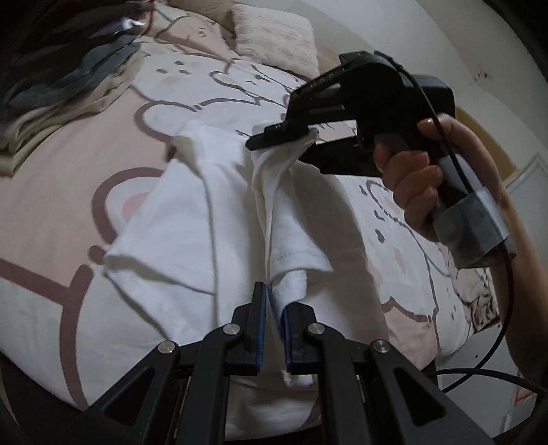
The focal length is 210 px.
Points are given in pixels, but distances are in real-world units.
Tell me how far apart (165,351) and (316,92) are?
0.173 meters

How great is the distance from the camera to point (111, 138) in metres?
0.138

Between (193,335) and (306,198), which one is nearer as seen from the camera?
(193,335)

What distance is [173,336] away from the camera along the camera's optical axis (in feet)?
0.315

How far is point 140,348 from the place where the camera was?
0.083 meters

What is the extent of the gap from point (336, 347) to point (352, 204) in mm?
257

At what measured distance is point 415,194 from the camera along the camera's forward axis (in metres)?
0.115

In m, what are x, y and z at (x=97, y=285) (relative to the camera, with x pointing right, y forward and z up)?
(-0.096, 0.084, -0.028)

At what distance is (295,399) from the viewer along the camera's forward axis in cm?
11.2

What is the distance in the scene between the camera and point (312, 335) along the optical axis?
0.252ft

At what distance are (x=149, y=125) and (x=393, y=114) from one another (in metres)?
0.227

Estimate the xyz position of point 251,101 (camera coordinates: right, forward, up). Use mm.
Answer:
(-37, 334, 249)

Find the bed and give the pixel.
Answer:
[62,192]

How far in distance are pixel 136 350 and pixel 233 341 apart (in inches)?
2.31

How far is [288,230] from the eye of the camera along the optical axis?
0.480 feet

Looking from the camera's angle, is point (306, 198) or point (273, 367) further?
point (306, 198)

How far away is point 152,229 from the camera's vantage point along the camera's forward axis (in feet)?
0.394

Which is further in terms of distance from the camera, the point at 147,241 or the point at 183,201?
the point at 183,201

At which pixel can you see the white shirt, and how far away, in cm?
(178, 219), 13.6 cm
